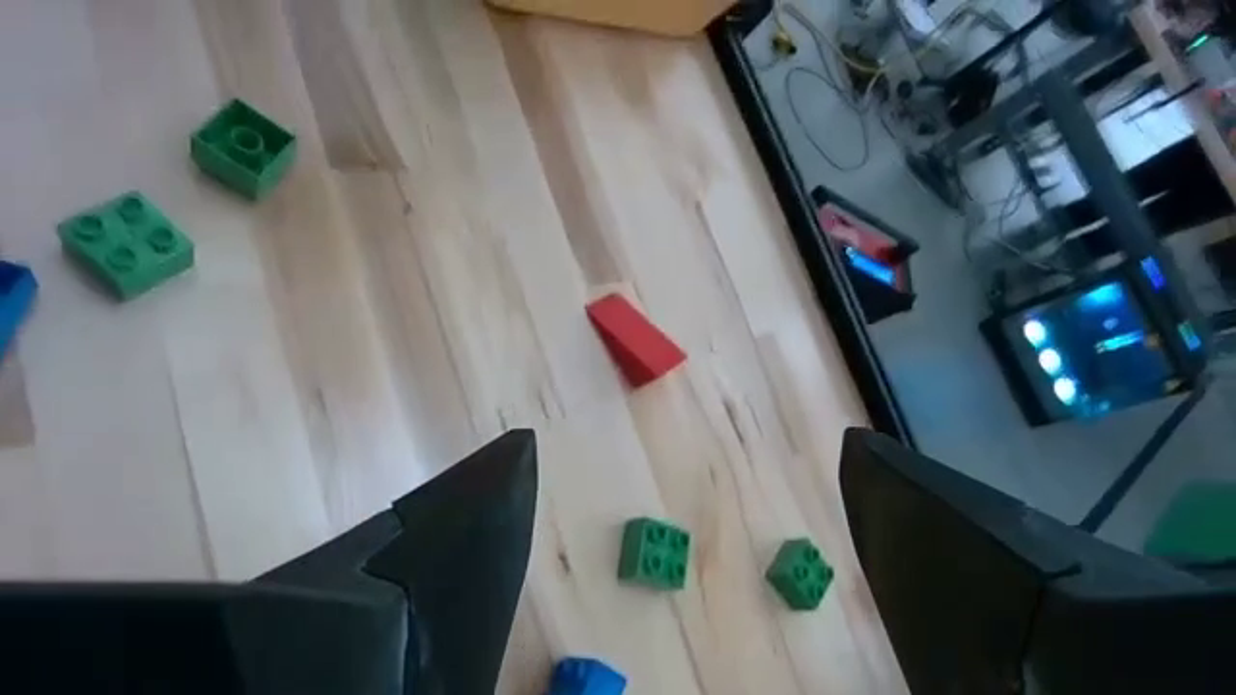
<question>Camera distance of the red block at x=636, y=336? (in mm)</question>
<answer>388 mm</answer>
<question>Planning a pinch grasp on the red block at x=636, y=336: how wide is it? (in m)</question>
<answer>0.032 m</answer>
